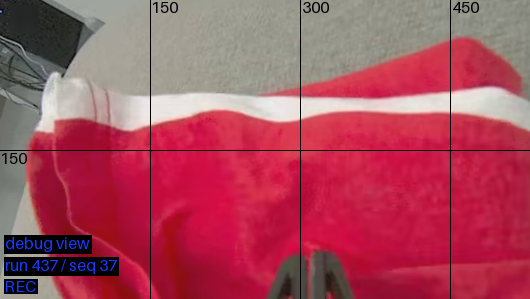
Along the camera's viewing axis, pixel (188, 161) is 0.175 m out.
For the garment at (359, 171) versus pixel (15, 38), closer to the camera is the garment at (359, 171).
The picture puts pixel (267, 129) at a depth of 0.168 m.
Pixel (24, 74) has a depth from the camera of 1.630 m.
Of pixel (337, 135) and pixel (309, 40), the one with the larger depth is pixel (309, 40).
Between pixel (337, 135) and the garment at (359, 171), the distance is 0.015 m.
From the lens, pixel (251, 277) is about 0.159 m away.
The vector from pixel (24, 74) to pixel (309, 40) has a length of 1.629 m.
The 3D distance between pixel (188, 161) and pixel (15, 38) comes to 1.588 m.
